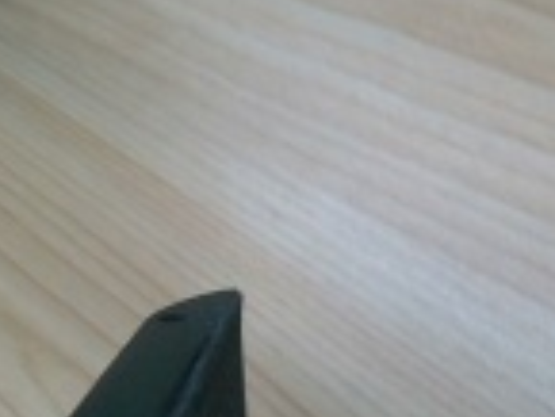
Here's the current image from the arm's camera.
What's the z-distance of the surface at (x=537, y=13) from the camera? Measure in mm. Return JSON.
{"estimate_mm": 172}
Compare the depth of the surface at (x=135, y=13) and the surface at (x=419, y=304); which is closer to the camera? Return JSON.
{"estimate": "surface at (x=419, y=304)"}
Please report the distance between the lens and the surface at (x=530, y=162). Measure in mm. Return JSON.
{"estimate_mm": 149}
how far away is the surface at (x=518, y=174) from the camera in this shot
Measure in mm. Return JSON.
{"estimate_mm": 148}
How far from the camera would you say the surface at (x=442, y=200) is? Measure in mm. Return JSON.
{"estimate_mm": 148}
Report the depth value at the surface at (x=162, y=235). Measure in mm. Return JSON.
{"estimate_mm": 155}
